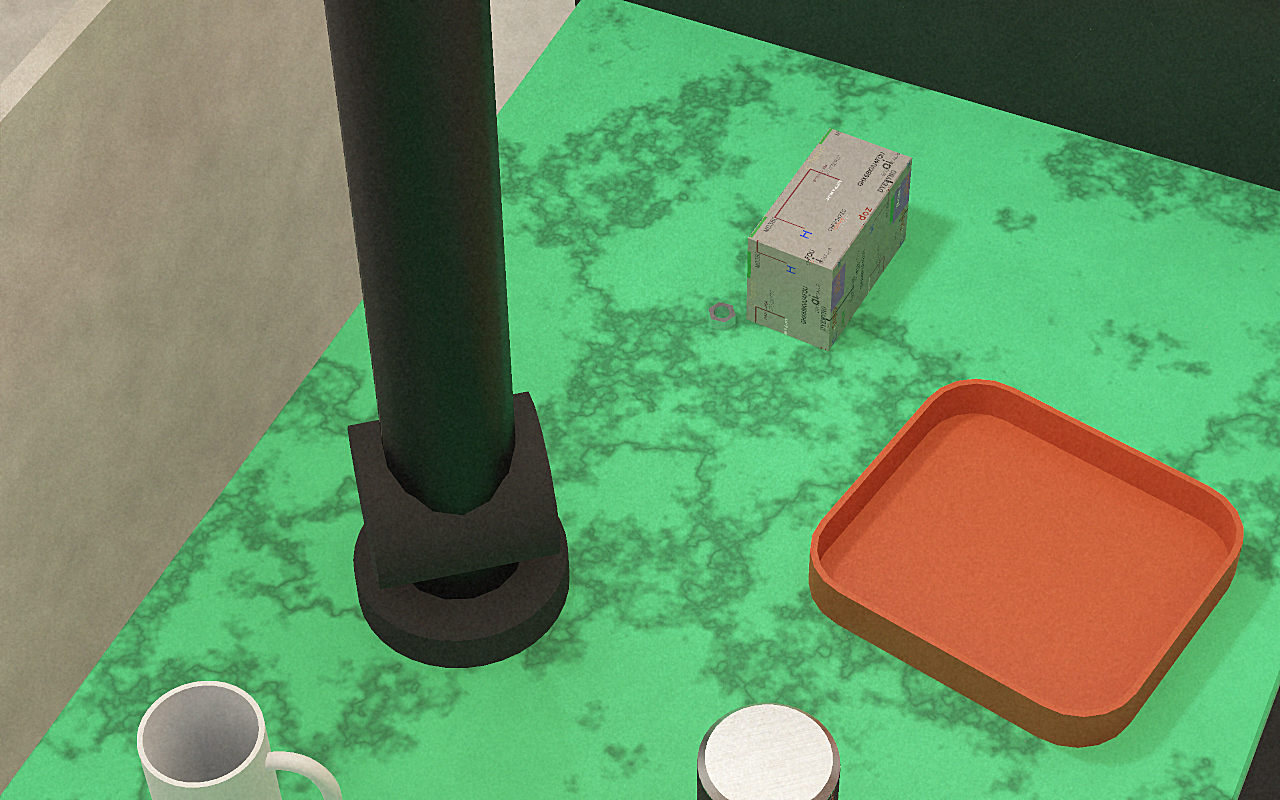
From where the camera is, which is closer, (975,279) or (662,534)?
(662,534)

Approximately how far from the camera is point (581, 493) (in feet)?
5.257

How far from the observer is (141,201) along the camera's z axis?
184.6cm

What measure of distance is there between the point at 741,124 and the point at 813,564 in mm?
413

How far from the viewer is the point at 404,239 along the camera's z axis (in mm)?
1247

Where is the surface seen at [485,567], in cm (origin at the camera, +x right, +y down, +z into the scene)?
(-8.8, 9.5, 147.8)

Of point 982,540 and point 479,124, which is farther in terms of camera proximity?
point 982,540

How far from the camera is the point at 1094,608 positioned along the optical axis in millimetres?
1534

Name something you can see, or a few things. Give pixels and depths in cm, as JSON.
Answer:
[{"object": "nut", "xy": [721, 311], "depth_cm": 169.6}, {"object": "tray", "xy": [1026, 560], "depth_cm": 155.8}]

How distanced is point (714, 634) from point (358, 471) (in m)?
0.238

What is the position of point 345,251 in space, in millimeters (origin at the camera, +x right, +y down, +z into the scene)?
(-248, -125, 2192)

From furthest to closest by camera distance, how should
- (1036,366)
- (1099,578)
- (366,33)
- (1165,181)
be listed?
(1165,181) > (1036,366) > (1099,578) > (366,33)

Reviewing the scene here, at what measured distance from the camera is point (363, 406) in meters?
1.652

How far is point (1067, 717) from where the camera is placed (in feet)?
4.769

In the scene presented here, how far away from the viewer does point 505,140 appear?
5.943 feet

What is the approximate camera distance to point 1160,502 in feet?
5.202

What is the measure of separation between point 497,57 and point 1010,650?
1736 mm

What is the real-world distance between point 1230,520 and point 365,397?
1.778 ft
